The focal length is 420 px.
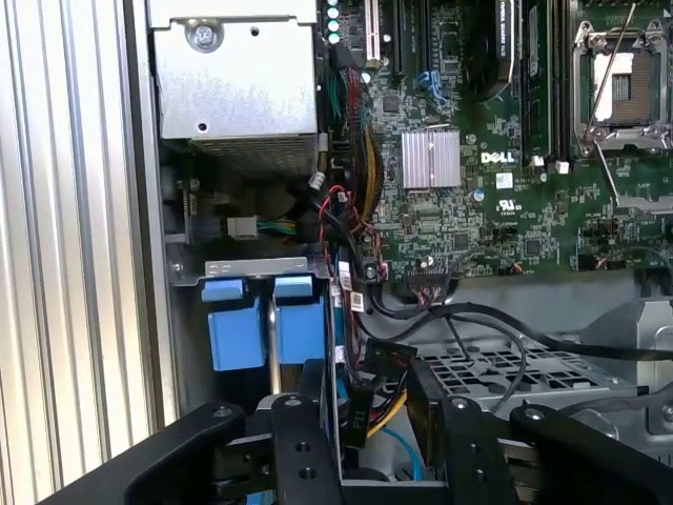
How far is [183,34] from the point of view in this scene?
0.16m

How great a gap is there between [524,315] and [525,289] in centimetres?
2.1

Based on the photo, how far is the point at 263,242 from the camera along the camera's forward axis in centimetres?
25.1

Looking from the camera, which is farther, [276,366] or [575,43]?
[575,43]

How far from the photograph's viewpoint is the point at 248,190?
0.30 meters

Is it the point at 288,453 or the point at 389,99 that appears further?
the point at 389,99

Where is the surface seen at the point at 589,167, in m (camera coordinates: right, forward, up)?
(0.201, 0.328, 0.071)

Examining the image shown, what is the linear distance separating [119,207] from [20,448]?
0.707 ft

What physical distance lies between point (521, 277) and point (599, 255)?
64 millimetres

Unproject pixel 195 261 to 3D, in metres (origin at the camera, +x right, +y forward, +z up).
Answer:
(-0.067, 0.196, -0.002)

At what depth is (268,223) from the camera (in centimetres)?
24.4

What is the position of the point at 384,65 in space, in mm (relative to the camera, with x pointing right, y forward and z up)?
(35, 310, 144)

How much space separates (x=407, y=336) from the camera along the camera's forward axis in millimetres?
333

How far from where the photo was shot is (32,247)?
1.067 ft

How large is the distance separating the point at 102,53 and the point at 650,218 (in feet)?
1.49

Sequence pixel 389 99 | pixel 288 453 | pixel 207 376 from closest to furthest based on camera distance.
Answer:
pixel 288 453 < pixel 207 376 < pixel 389 99

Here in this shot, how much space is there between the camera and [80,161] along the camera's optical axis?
0.32 m

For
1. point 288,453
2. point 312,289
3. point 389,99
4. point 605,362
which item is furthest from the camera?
point 389,99

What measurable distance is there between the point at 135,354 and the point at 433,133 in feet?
0.97

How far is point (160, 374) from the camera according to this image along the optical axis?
173mm

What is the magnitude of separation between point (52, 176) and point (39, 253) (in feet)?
0.20

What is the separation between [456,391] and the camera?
0.867ft

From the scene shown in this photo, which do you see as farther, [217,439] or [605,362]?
[605,362]
